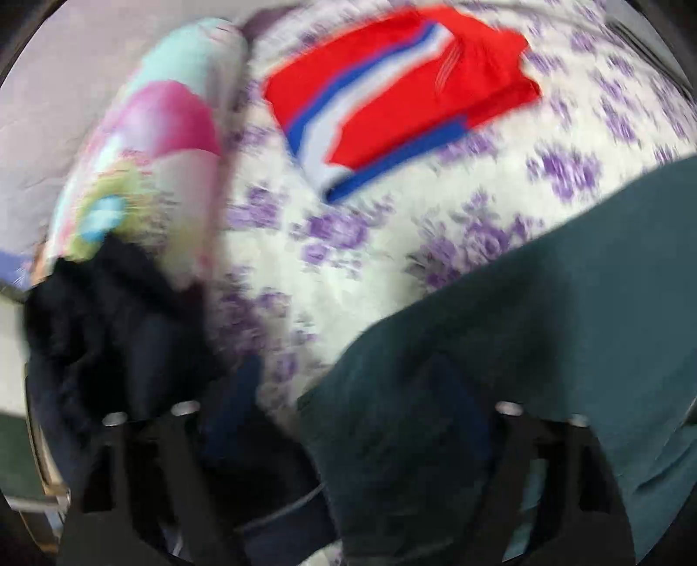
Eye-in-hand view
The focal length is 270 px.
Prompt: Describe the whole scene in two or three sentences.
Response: A white sheet printed with purple flowers is spread out, with a folded red, blue and white garment lying near the top. A dark green cloth covers much of the right side, while dark fabric and a colorful, pillow-like item are on the left. Two dark grippers reach in from the bottom of the view.

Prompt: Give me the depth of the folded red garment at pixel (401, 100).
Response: 0.160 m.

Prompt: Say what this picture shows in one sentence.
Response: Two dark grippers hover over a purple-flowered sheet holding a folded red garment with blue and white stripes, a dark green cloth and some black fabric.

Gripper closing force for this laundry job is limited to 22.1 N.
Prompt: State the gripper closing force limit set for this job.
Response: The gripper closing force is limited to 22.1 N.

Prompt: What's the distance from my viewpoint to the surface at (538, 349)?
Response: 0.099 m.

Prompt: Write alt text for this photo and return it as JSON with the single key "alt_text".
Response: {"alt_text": "Two dark grippers above a floral sheet with a folded red, white and blue garment, a dark green cloth and a dark bundle of fabric"}

